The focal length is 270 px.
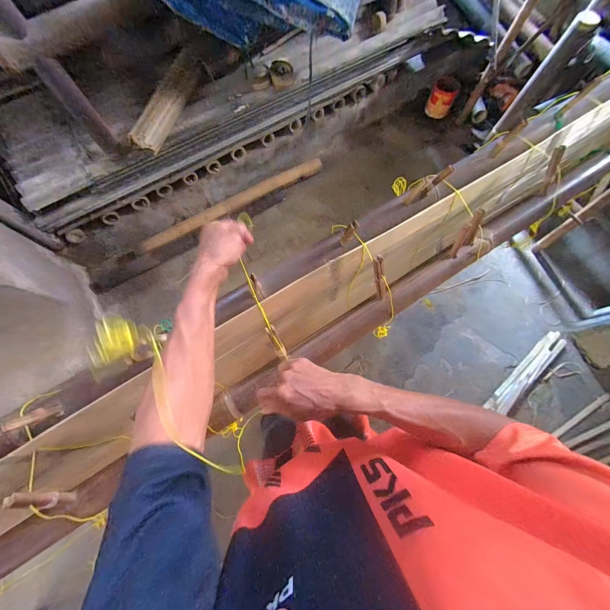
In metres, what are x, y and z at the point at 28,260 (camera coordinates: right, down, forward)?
(-1.080, -0.173, 1.037)

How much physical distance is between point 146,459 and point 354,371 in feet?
3.44

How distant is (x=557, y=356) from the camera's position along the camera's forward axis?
1211 millimetres

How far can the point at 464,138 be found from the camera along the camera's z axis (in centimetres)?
158.7

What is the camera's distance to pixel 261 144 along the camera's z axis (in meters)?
1.31

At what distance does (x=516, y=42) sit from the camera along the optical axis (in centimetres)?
125.4

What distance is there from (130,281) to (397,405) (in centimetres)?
149.0

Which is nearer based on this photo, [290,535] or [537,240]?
[290,535]

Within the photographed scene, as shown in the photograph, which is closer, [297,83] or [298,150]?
[297,83]

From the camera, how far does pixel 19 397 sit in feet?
3.41

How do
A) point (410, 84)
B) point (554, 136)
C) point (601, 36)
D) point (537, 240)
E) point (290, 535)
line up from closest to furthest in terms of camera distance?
point (290, 535), point (554, 136), point (601, 36), point (537, 240), point (410, 84)

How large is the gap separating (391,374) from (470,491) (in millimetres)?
1014

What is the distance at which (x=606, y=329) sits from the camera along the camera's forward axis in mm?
1140

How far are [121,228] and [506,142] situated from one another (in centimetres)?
149.0

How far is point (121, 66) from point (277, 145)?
26.30 inches

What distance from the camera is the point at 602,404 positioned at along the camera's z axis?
1.15 metres

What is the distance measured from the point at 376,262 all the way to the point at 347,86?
1.34 meters

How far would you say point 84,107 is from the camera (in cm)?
88.6

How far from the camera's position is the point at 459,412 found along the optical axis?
0.31 meters

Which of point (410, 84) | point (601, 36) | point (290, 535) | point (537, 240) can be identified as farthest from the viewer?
point (410, 84)

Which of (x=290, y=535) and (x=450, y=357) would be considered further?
(x=450, y=357)

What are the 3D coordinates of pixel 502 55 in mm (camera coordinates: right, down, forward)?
(974, -1226, 1304)

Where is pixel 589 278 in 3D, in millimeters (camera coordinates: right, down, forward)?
(1579, -146, 1470)
